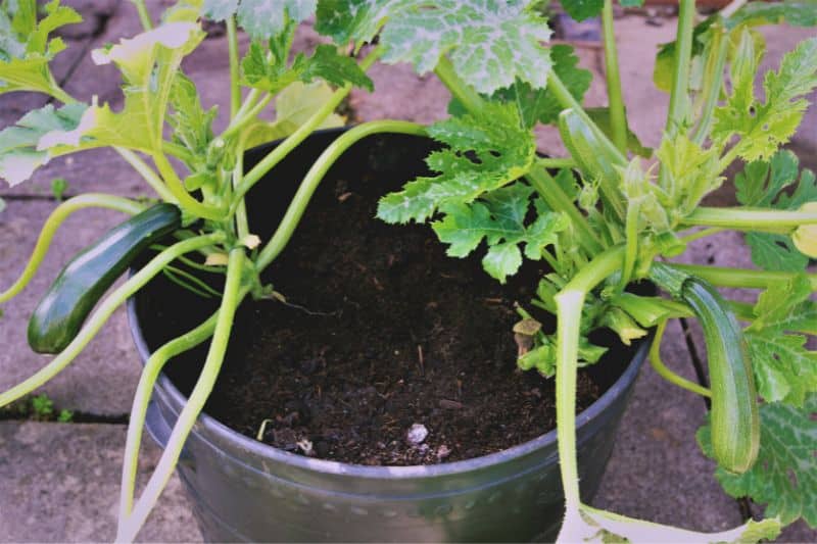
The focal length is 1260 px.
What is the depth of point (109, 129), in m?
0.948
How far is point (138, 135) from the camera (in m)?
0.978
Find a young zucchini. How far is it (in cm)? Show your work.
Position in the image: (722, 372)
Edges: (693, 278), (749, 467)
Span in pixels = sqrt((749 - 693)^2 + (467 - 278)^2) = 197 px
True span: about 15.5 cm
Depth = focal length * true span / span in pixels = 1260 * 15.5 / 197 = 99.1 cm
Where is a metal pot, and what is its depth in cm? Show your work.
Position in the image: (377, 494)
Edges: (148, 416), (597, 482)
Span in pixels = sqrt((597 - 148)^2 + (482 - 416)^2) = 454 px
True span: about 37.8 cm
Depth = focal length * true span / span in pixels = 1260 * 37.8 / 454 = 104.9 cm
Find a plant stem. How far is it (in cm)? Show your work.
Position in the image: (192, 402)
Edges: (131, 541), (243, 249)
Span in pixels = sqrt((243 - 131)^2 + (541 - 249)^2) = 313 px
True span: about 25.3 cm
Depth = focal length * true span / span in pixels = 1260 * 25.3 / 313 = 101.8 cm
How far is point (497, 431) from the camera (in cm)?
113.9
